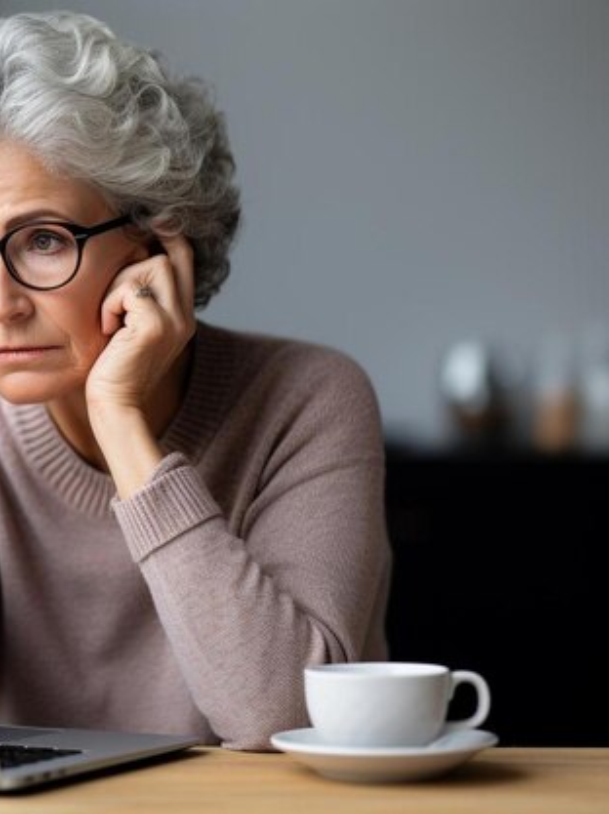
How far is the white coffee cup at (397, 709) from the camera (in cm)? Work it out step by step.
Endpoints: (305, 703), (492, 703)
Physical size ≈ 12.0 cm
Apparent size = 492 - 305 = 187 px
Focal length ≈ 3070 px
Depth = focal length * physical size / apparent size = 3070 * 12.0 / 187 = 197.0 cm
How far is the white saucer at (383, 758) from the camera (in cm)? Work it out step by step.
Endpoints: (271, 744), (495, 745)
Physical size ≈ 14.3 cm
Apparent size = sqrt((495 - 271)^2 + (745 - 744)^2) = 224 px
Depth = focal length * physical size / apparent size = 3070 * 14.3 / 224 = 196.0 cm
